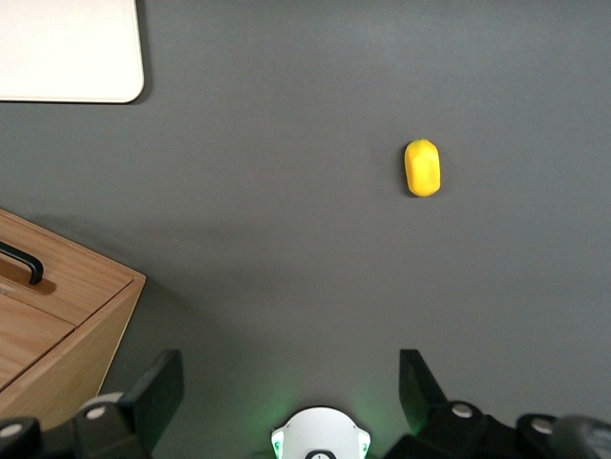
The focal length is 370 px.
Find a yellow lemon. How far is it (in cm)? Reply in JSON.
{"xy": [423, 167], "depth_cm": 50.4}
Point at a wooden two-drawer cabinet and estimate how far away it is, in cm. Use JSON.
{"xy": [57, 335], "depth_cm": 41.9}
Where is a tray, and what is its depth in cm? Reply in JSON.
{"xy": [67, 57], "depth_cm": 50.6}
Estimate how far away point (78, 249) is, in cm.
57.8
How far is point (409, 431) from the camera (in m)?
0.693
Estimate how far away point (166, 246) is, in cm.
59.1
